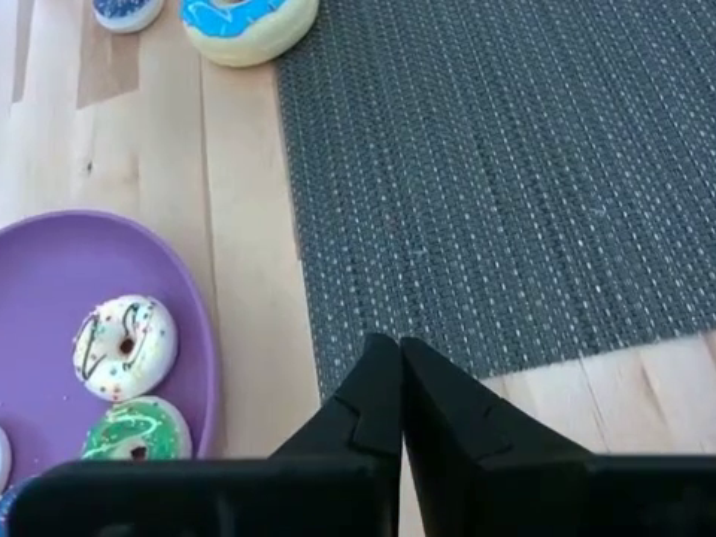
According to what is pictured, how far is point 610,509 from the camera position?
3.7cm

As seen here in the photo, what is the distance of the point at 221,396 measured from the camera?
0.701 ft

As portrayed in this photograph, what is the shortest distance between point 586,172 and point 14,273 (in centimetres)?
28.8

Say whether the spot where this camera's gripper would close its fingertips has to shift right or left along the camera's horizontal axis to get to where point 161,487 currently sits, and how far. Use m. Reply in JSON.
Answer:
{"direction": "left", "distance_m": 0.025}

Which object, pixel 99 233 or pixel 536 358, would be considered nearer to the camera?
pixel 536 358

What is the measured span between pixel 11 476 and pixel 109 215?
5.02 inches

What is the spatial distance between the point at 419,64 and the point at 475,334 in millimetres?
148

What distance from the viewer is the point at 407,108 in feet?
0.81

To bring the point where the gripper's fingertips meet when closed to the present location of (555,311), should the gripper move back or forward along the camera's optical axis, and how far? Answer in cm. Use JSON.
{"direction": "forward", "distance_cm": 8.6}

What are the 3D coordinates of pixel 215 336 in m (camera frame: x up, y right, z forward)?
(-0.032, -0.066, 0.225)

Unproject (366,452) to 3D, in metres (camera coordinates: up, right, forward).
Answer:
(-0.022, 0.001, 0.059)

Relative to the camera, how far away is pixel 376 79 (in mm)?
260

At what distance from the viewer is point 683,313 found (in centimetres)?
18.4

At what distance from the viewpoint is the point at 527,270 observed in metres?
0.20

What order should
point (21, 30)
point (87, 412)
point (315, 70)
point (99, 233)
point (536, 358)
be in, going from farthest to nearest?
point (21, 30) > point (315, 70) > point (99, 233) > point (87, 412) > point (536, 358)

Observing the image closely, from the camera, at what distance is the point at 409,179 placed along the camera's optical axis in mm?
232

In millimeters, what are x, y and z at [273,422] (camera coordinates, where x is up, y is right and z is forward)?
(-65, -35, 204)

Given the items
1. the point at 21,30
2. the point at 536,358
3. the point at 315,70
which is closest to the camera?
the point at 536,358

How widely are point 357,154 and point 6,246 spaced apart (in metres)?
0.19

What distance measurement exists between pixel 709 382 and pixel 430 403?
152mm

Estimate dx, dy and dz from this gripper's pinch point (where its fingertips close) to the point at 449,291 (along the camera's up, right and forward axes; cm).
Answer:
(0.9, 2.9, 9.9)

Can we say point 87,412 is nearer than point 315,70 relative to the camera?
Yes

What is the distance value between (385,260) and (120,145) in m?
0.18

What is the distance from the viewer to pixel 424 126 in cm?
24.2

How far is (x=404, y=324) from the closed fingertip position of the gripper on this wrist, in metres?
0.10

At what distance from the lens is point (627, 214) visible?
0.665 feet

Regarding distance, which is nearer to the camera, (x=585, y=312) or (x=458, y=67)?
(x=585, y=312)
